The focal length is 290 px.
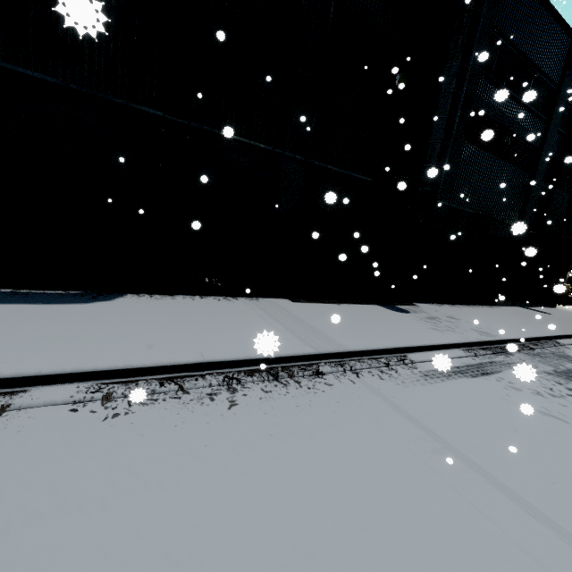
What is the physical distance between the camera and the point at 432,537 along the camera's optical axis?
108 inches

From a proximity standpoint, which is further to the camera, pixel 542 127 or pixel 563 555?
pixel 542 127

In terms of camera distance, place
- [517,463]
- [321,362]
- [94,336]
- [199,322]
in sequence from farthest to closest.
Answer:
1. [199,322]
2. [321,362]
3. [94,336]
4. [517,463]

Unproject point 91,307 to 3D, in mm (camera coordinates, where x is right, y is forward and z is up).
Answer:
(-4500, 6621, -486)

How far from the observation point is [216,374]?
193 inches

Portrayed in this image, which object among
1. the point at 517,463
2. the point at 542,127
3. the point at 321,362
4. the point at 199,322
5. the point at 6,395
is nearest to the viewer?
the point at 6,395

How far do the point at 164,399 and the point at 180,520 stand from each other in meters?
1.85

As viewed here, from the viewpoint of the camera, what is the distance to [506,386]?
6.58m

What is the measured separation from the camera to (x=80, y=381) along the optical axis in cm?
410

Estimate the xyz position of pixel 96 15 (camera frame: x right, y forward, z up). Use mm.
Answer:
(-658, 996, 942)

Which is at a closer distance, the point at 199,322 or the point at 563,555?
the point at 563,555

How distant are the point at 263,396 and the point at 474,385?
16.0 ft

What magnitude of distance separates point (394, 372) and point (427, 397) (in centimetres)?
97

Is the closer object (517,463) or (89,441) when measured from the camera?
(89,441)

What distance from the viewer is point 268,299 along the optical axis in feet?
32.9

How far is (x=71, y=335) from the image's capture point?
16.6ft

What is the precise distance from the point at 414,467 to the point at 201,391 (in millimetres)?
3137

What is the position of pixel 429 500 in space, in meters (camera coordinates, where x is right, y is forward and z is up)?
(1.58, 3.16, -2.36)

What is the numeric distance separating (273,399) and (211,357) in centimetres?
131

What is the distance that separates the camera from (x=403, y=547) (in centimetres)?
261

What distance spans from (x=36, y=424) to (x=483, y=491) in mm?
5348

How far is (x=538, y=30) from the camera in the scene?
46.0 ft

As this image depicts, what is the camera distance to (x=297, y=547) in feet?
8.11
